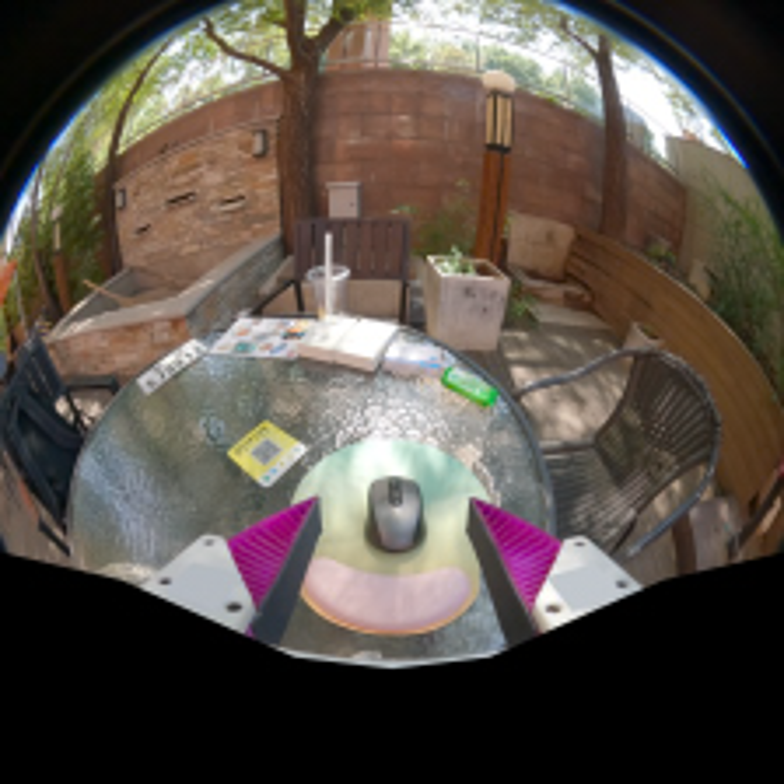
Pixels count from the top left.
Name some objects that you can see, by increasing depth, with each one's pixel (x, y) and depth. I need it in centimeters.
- round mouse pad: [348, 582], 24.2 cm
- gray computer mouse: [393, 505], 29.5 cm
- yellow QR code card: [267, 453], 38.2 cm
- green plastic packet: [456, 379], 48.9 cm
- white open book: [348, 341], 54.7 cm
- clear plastic cup: [341, 278], 58.9 cm
- colorful printed paper: [250, 337], 60.1 cm
- brown wooden chair: [369, 246], 116.1 cm
- white square planter: [467, 313], 174.0 cm

